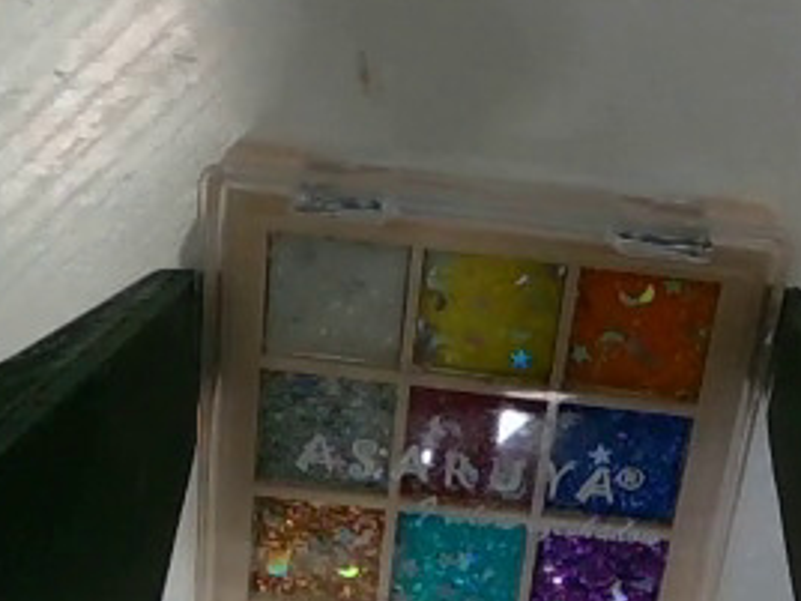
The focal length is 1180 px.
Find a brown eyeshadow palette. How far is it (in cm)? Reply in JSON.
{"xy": [482, 387], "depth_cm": 14.2}
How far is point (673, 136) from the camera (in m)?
0.146
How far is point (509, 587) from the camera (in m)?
0.152
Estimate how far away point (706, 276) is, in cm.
13.8
